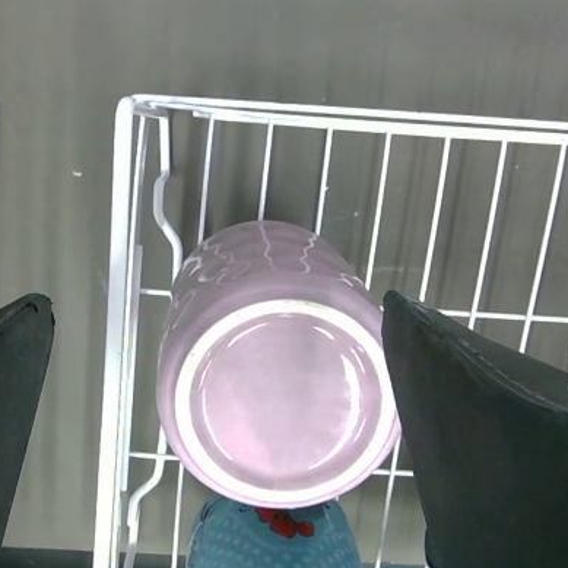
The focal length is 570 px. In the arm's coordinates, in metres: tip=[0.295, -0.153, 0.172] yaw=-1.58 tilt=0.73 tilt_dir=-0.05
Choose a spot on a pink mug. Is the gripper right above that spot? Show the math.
Pink mug: at (279, 413)
Spot straight below the gripper: (210, 261)
Gap right in the image ≈ 0.021 m
Gap up in the image ≈ -0.044 m
Image right, in the arm's axes = (cos(yaw), sin(yaw)) = (cos(-1.58), sin(-1.58)) = (-0.009, -1.000)
Image up, in the arm's axes = (-sin(yaw), cos(yaw)) = (1.000, -0.009)
Move = gap right · image right + gap up · image up = 0.021 · (-0.009, -1.000) + (-0.044) · (1.000, -0.009) = (-0.044, -0.021) m
New position = tip + move = (0.295, -0.153) + (-0.044, -0.021) = (0.251, -0.174) m
Distance to move = √((-0.044)² + (-0.021)²) = 0.049 m
Lined up (within 0.02 m)? 0.049 ≥ 0.02, so no
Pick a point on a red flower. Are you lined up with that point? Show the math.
Red flower: at (279, 520)
Spot straight below the gripper: (210, 261)
Gap right in the image ≈ 0.029 m
Gap up in the image ≈ -0.118 m
Image right, in the arm's axes = (cos(yaw), sin(yaw)) = (cos(-1.58), sin(-1.58)) = (-0.009, -1.000)
Image up, in the arm's axes = (-sin(yaw), cos(yaw)) = (1.000, -0.009)
Move = gap right · image right + gap up · image up = 0.029 · (-0.009, -1.000) + (-0.118) · (1.000, -0.009) = (-0.118, -0.028) m
New position = tip + move = (0.295, -0.153) + (-0.118, -0.028) = (0.177, -0.181) m
Distance to move = √((-0.118)² + (-0.028)²) = 0.121 m
Lined up (within 0.02 m)? 0.121 ≥ 0.02, so no
